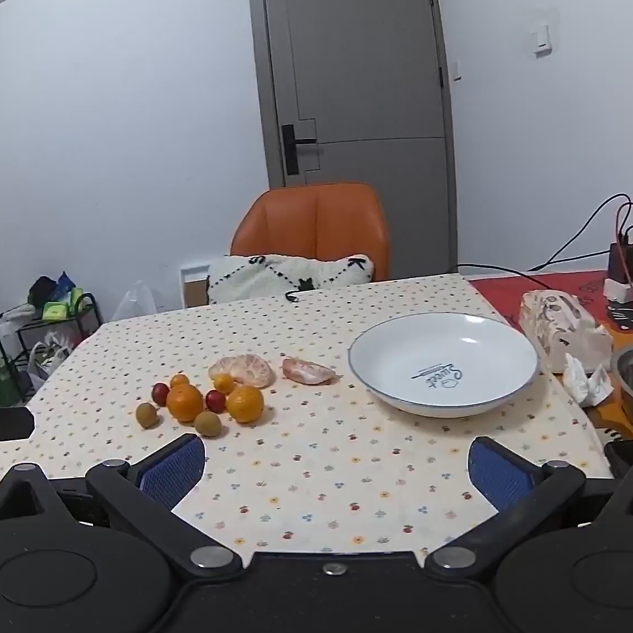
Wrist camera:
Query: Teleop here, how wide is the orange at x=246, y=399 so I can set the jaws in cm? Tell me briefly.
Result: roughly 4.0 centimeters
Query: Tell me the distance between the black rack at x=16, y=364 and the orange at x=246, y=399. Answer in cm. Answer in a sentence.
Result: That's roughly 213.6 centimeters.
Query: Guess how far the orange at x=246, y=399 is from the lens. Answer in cm. Answer in a sentence.
Result: I'd say 42.5 centimeters.
Query: Identify whichever of the black rack at x=16, y=364 and the white bowl lies farther from the camera. Answer in a sentence.
Result: The black rack is further away.
